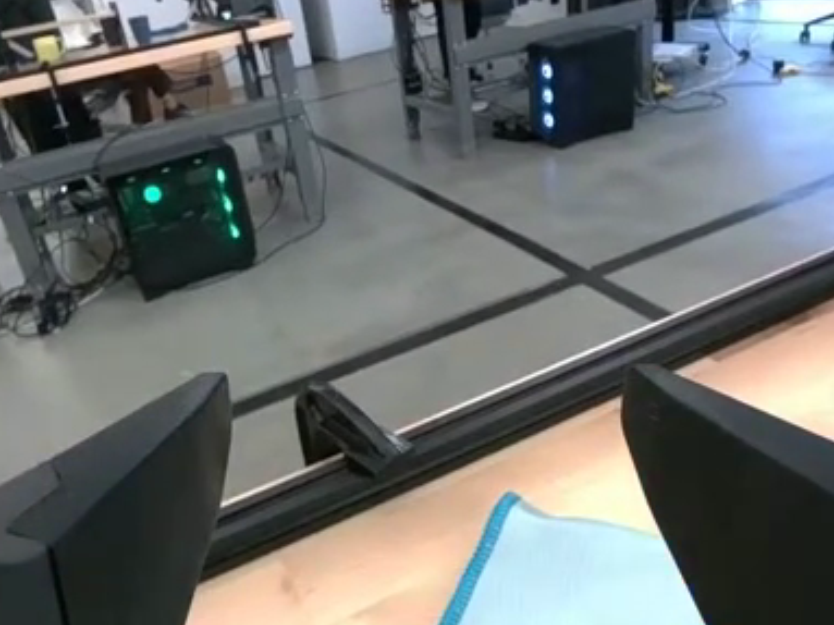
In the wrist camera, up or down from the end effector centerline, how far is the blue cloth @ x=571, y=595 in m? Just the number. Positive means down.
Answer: 0.156
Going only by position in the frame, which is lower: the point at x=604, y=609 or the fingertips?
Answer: the point at x=604, y=609
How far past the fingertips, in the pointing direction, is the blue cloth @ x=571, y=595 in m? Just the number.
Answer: 0.119
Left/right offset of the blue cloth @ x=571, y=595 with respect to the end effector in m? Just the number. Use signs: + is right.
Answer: 0.073
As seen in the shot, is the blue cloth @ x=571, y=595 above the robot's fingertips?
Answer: no
